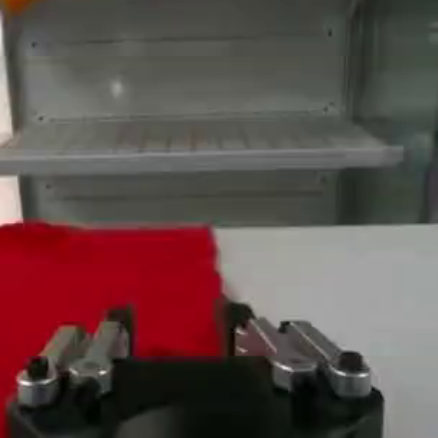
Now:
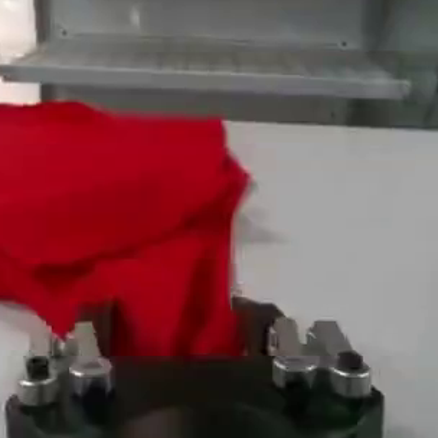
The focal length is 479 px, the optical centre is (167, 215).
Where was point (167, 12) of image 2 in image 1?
[145, 91]
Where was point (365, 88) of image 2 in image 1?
[356, 158]
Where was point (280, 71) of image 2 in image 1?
[266, 146]
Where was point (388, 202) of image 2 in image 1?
[432, 348]
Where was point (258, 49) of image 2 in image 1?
[241, 122]
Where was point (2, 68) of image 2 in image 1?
out of view
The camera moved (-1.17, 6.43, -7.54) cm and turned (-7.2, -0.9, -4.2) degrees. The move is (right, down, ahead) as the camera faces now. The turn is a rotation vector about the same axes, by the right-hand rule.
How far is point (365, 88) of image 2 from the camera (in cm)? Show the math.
In image 1: (356, 158)
Lens distortion: small
Corrected for the turn = (356, 158) rotated by (7.2, 0.9, 4.2) degrees = (375, 110)
Shift in y = 110 − 88 = 22 px
Pixels from centre = 110 − 215 = -105 px
Depth = (focal length × move down − pixels from centre × move ahead) / shift = (479 × 6.43 − (-105) × (-7.54)) / 22 = (3079.97 − 791.7) / 22 = 2288.27 / 22 = 104.0 cm
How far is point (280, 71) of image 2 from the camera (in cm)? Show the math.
In image 1: (266, 146)
Lens distortion: small
Corrected for the turn = (266, 146) rotated by (7.2, 0.9, 4.2) degrees = (284, 91)
Shift in y = 91 − 71 = 20 px
Pixels from centre = 91 − 215 = -124 px
Depth = (focal length × move down − pixels from centre × move ahead) / shift = (479 × 6.43 − (-124) × (-7.54)) / 20 = (3079.97 − 934.96) / 20 = 2145.01 / 20 = 107.3 cm
